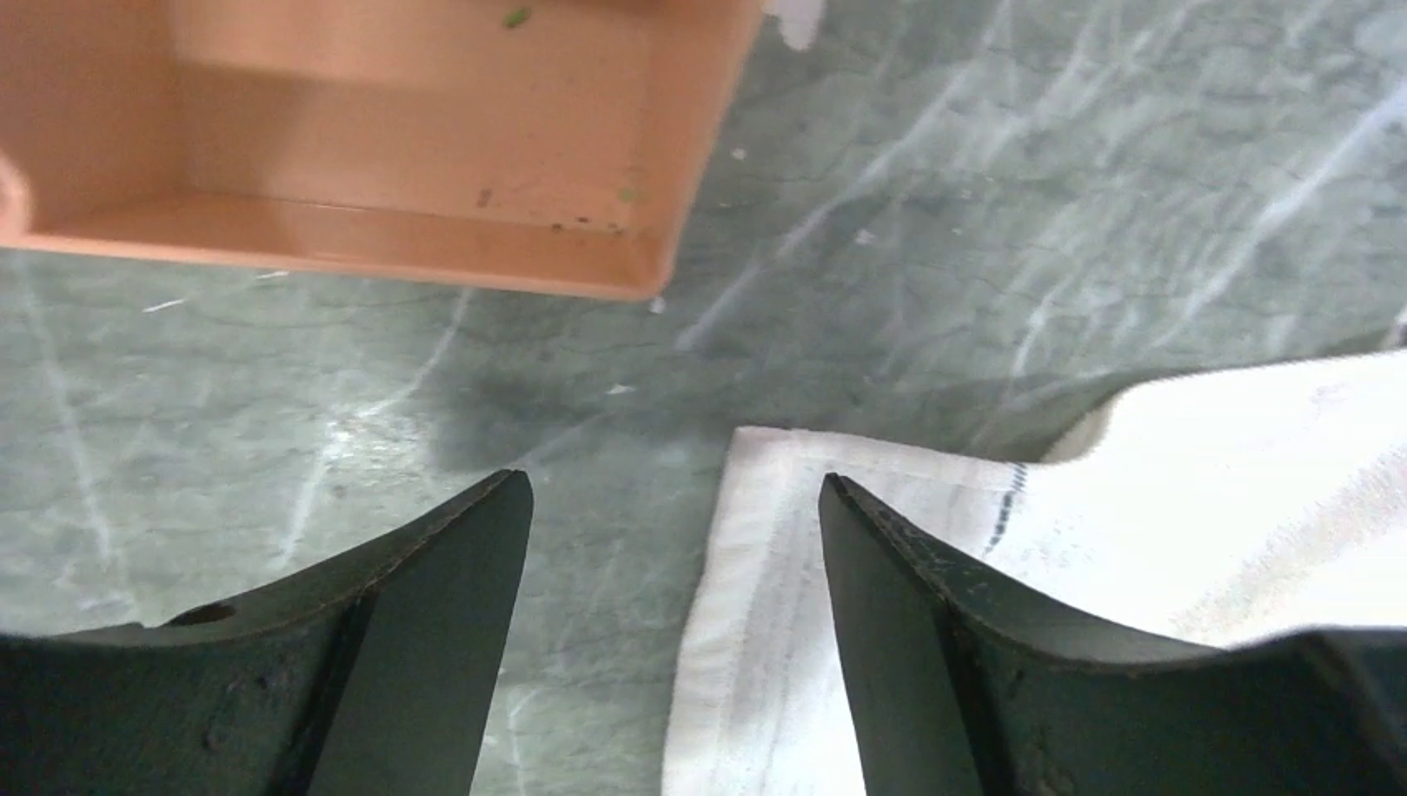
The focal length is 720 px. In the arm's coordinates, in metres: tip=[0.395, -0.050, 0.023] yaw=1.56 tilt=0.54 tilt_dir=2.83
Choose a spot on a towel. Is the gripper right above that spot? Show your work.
Towel: at (1203, 518)
Spot straight below the gripper: (661, 448)
Error right in the image ≈ 0.148 m
Error up in the image ≈ -0.027 m
Image right, in the arm's axes = (cos(yaw), sin(yaw)) = (cos(1.56), sin(1.56)) = (0.011, 1.000)
Image up, in the arm's axes = (-sin(yaw), cos(yaw)) = (-1.000, 0.011)
Move = error right × image right + error up × image up = 0.148 × (0.011, 1.000) + (-0.027) × (-1.000, 0.011) = (0.029, 0.148) m
Target = tip + move = (0.395, -0.050) + (0.029, 0.148) = (0.424, 0.098) m
Distance to move = √(0.029² + 0.148²) = 0.151 m
Lined up (within 0.02 m)? 0.151 ≥ 0.02, so no
